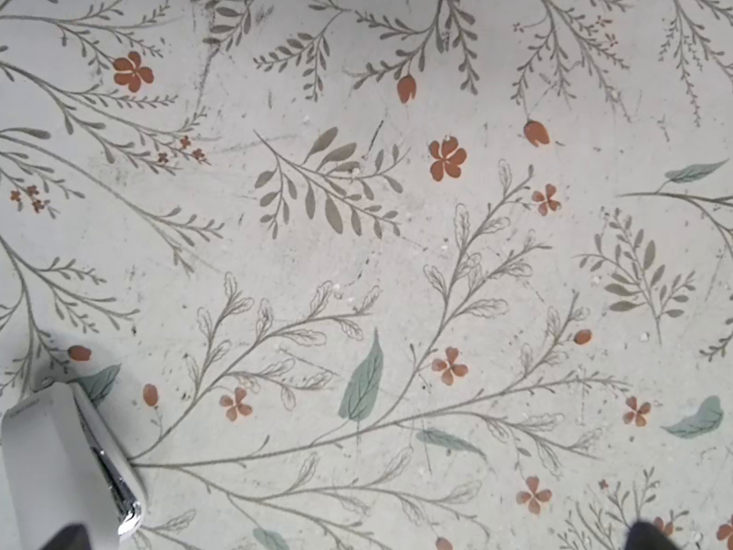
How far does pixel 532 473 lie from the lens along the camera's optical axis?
268 millimetres

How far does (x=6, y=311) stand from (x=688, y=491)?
0.946ft

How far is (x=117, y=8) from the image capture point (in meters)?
0.228

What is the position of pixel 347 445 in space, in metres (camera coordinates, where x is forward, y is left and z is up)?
(0.257, 0.008, -0.063)

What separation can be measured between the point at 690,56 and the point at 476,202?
111 millimetres

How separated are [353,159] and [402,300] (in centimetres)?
5.7

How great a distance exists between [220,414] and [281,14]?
150 mm

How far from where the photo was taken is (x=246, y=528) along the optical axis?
0.255 m

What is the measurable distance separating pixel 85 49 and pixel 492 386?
205 mm

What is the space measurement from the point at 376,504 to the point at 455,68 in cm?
16.9

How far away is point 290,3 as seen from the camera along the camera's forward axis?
236 mm

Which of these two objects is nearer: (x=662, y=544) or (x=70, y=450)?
(x=662, y=544)

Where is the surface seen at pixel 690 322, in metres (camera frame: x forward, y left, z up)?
(0.270, -0.139, -0.018)

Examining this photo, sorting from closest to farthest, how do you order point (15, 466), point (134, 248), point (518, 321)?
point (15, 466)
point (134, 248)
point (518, 321)

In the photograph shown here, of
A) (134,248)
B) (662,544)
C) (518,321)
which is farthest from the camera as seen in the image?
(518,321)

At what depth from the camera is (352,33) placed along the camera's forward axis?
9.46 inches

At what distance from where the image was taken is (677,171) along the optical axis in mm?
263

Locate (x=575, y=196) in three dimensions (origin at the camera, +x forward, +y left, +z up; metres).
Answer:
(0.259, -0.088, 0.031)

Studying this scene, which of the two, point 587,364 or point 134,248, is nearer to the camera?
point 134,248

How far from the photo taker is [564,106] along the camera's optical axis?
254 mm

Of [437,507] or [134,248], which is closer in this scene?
[134,248]

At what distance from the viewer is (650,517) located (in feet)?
0.907

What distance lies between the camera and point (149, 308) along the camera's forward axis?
24.2 centimetres
